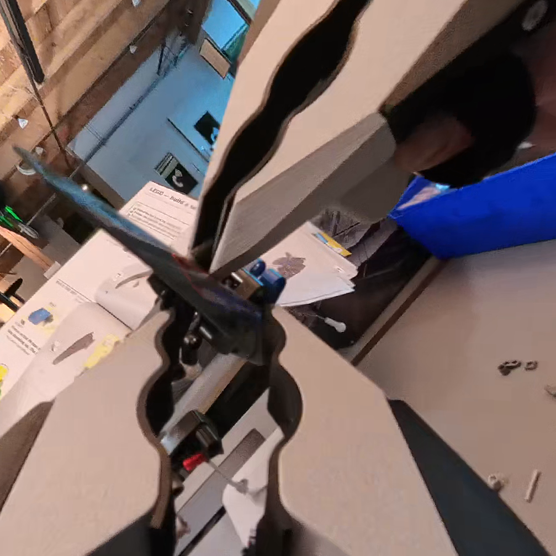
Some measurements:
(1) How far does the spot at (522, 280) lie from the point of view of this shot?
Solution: 0.520 meters
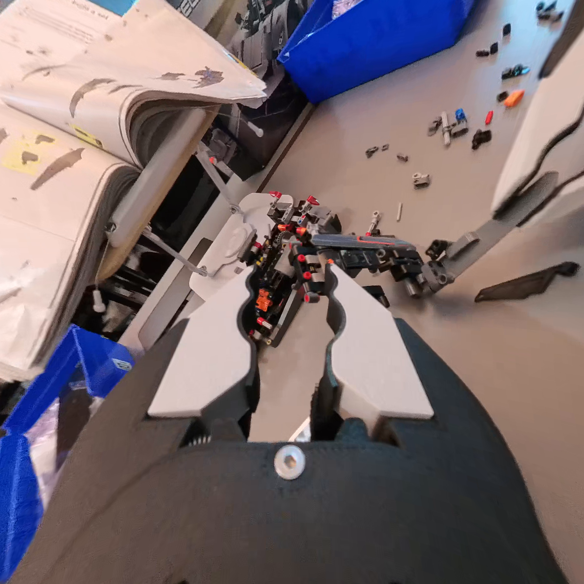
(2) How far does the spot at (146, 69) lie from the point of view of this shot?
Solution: 0.320 meters
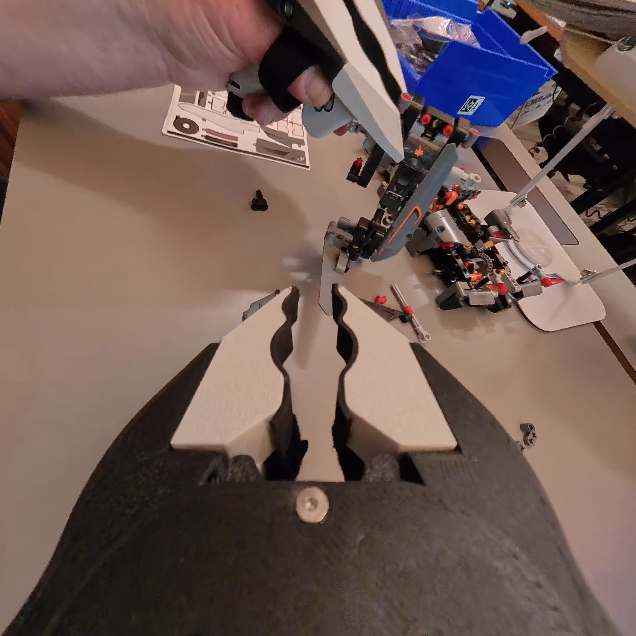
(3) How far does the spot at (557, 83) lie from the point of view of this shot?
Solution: 1.522 meters
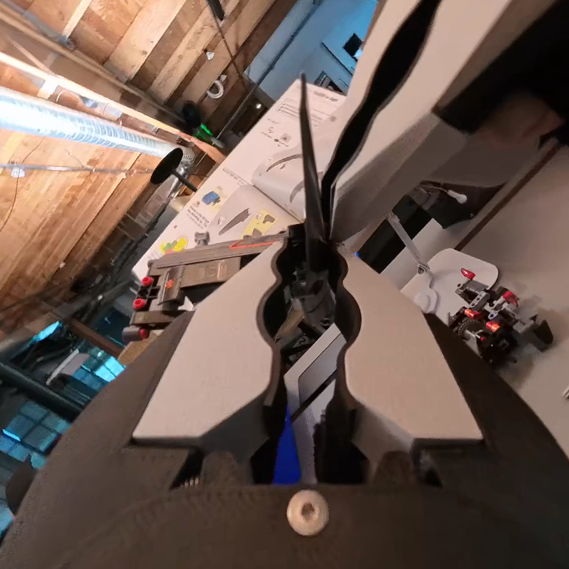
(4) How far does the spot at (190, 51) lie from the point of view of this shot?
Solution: 5.079 meters
